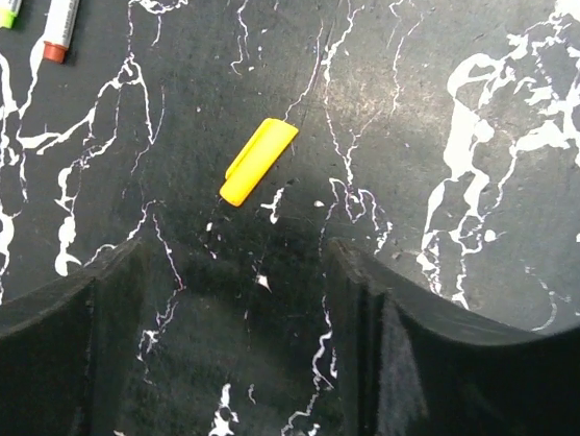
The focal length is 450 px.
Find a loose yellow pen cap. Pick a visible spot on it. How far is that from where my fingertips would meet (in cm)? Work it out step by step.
Where the fingertips would meet: pixel (235, 247), depth ≈ 14.9 cm
Loose yellow pen cap: pixel (258, 161), depth ≈ 19.1 cm
Forward = object depth - fingertip depth = 19.1 - 14.9 = 4.2 cm
Right of the fingertips ≈ 0.7 cm
Down from the fingertips ≈ -3.2 cm
Total distance = sqrt(forward^2 + right^2 + down^2) = sqrt(4.2^2 + 0.7^2 + (-3.2)^2) = 5.3 cm
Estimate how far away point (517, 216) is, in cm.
18.5
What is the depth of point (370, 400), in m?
0.10
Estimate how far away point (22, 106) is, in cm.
21.5
